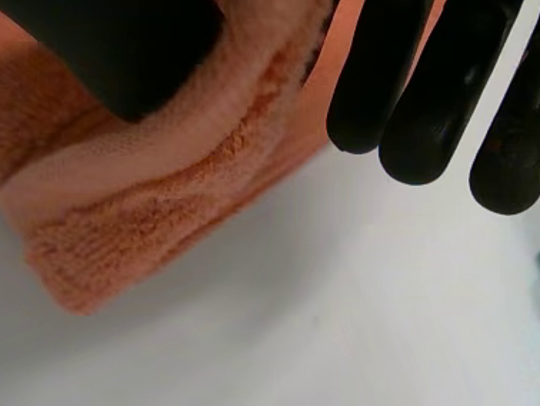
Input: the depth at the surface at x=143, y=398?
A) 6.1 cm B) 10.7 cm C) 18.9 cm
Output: C
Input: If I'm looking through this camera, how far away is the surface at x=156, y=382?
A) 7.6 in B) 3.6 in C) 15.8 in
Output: A
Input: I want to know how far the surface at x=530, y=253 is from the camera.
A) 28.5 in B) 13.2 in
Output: B
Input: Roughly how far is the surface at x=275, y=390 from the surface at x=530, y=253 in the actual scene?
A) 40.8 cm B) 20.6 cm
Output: B
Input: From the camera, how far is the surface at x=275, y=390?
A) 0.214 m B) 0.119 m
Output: A
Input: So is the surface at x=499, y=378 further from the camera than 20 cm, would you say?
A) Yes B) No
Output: A
